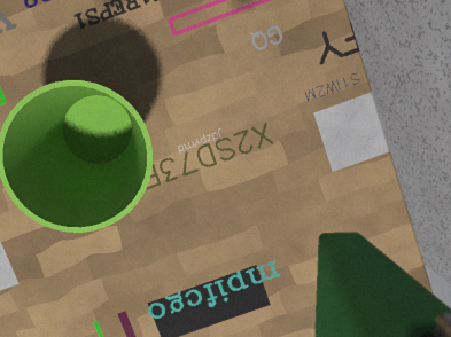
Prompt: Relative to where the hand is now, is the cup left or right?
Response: Left, I think.

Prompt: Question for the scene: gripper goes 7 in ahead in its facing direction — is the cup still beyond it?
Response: Yes.

